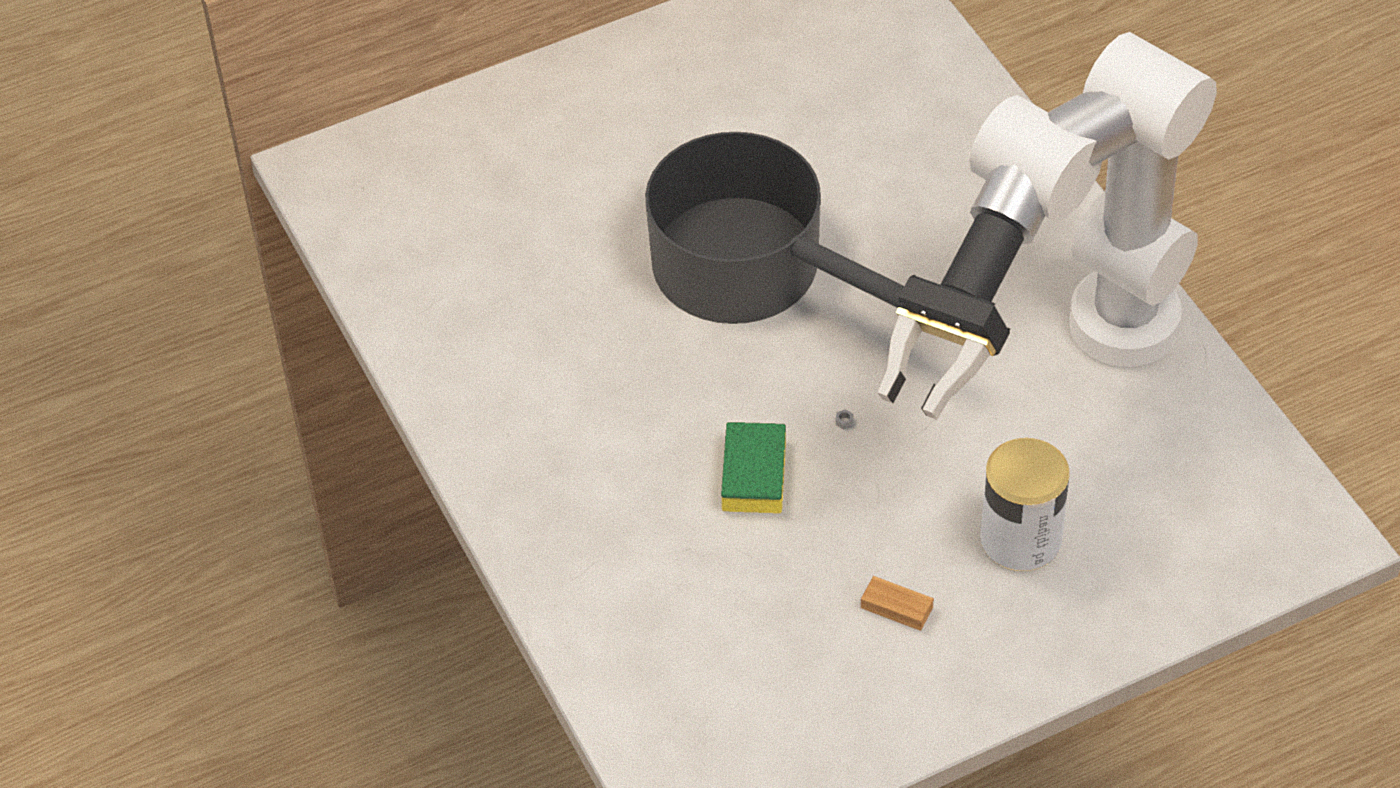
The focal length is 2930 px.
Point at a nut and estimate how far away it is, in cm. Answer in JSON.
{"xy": [844, 415], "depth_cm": 276.9}
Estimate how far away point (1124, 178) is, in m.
2.626
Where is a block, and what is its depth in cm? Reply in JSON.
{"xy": [897, 603], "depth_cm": 261.8}
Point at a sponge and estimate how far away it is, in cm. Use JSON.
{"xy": [753, 467], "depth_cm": 270.4}
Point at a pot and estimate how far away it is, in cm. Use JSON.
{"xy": [742, 230], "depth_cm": 291.8}
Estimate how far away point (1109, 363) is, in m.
2.797
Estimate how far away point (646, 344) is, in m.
2.835
